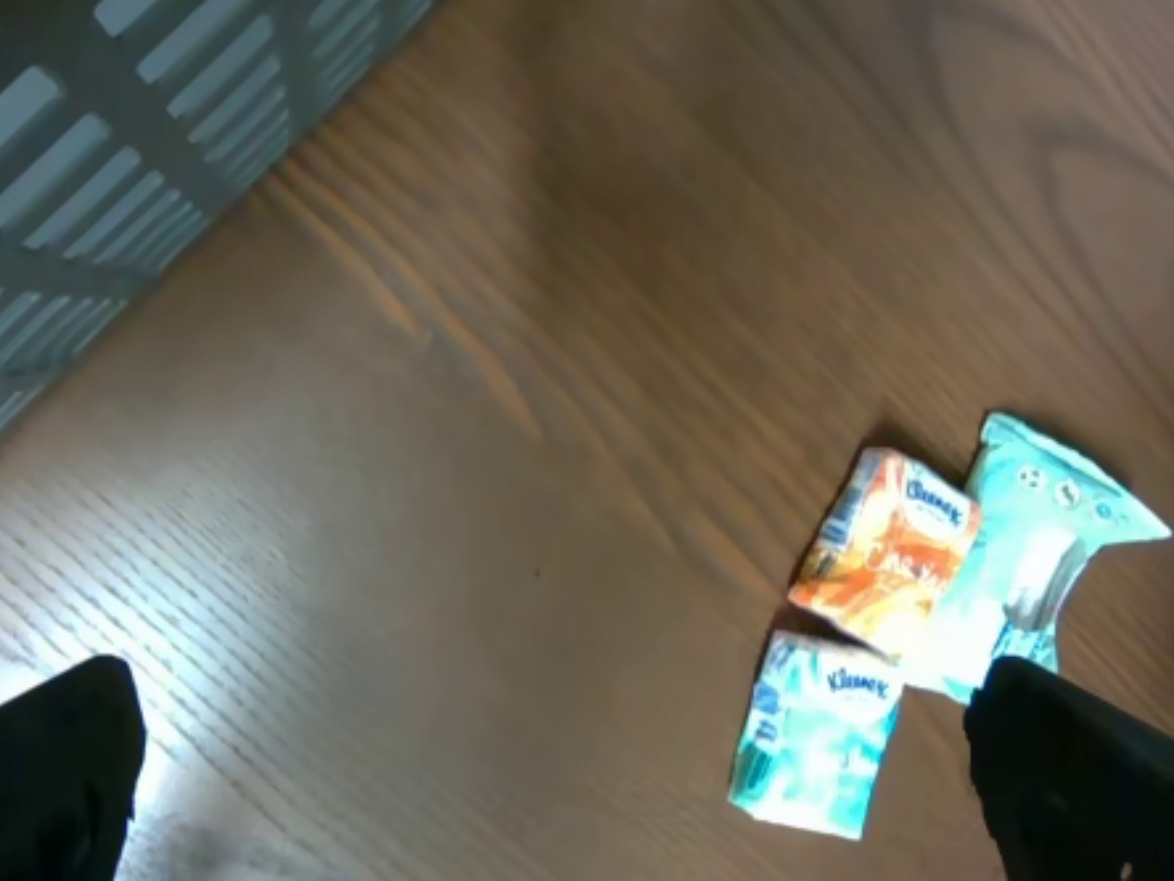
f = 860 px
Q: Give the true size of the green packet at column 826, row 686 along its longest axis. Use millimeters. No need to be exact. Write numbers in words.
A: Seventy-five millimetres
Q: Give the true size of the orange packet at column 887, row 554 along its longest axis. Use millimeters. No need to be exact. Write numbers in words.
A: Seventy-three millimetres
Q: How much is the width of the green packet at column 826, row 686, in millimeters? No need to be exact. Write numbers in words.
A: Fifty-three millimetres
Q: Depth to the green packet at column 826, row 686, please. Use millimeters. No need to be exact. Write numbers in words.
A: Three hundred thirty-eight millimetres
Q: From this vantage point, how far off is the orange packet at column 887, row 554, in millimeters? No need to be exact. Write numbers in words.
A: Three hundred forty-one millimetres
